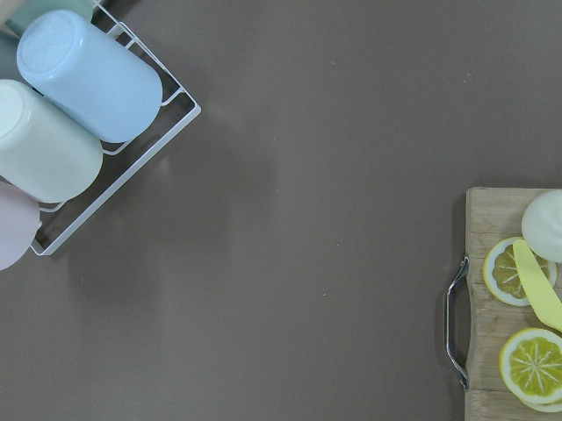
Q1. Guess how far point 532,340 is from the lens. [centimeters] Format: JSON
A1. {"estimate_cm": 33.2}

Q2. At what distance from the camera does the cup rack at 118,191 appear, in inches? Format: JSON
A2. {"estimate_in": 17.1}

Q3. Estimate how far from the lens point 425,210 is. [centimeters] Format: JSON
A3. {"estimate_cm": 38.6}

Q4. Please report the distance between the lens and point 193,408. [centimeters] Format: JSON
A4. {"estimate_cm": 40.1}

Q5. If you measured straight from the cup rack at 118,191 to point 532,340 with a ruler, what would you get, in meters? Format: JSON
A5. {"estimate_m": 0.413}

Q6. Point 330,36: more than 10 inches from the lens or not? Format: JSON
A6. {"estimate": true}

